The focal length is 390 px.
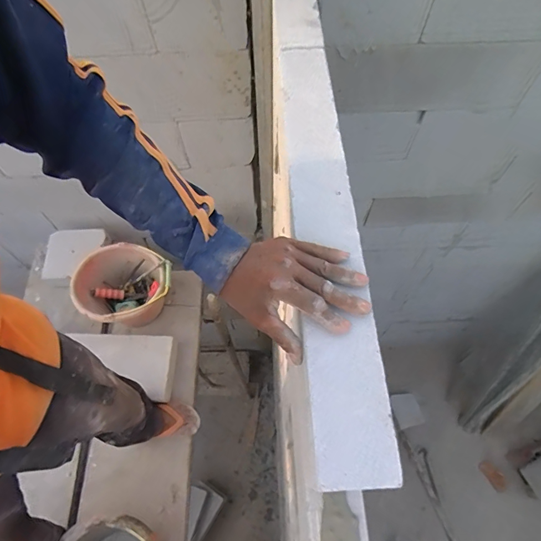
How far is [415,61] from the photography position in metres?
1.002

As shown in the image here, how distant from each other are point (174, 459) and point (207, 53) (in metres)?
1.172

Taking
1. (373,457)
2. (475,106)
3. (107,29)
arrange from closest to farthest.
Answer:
(373,457) < (107,29) < (475,106)

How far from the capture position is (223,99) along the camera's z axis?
1.085 metres

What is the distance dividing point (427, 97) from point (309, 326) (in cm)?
100.1

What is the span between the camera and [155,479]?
120.2 centimetres

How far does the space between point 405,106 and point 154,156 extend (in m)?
0.972

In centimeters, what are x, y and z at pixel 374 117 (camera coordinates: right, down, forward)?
(31.8, -46.9, 119.5)

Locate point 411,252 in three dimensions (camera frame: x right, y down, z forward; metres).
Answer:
(0.717, -0.092, 1.993)

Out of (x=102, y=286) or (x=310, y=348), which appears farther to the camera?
(x=102, y=286)

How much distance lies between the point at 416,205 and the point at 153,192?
1457 millimetres

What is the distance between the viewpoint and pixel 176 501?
1.175 m

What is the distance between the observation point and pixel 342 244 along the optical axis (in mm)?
451

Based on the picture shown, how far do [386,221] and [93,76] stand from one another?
1.538 meters

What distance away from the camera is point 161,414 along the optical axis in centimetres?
122.5

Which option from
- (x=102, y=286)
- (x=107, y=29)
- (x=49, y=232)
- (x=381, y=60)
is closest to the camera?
(x=107, y=29)

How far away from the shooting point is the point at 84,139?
361mm

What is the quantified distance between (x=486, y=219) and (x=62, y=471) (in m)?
1.903

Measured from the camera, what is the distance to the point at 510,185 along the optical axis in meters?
1.544

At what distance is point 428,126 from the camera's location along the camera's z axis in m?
1.243

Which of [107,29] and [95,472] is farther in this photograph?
[95,472]

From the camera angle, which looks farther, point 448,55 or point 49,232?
point 49,232

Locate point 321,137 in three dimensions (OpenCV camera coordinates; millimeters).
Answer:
(70, -181, 532)
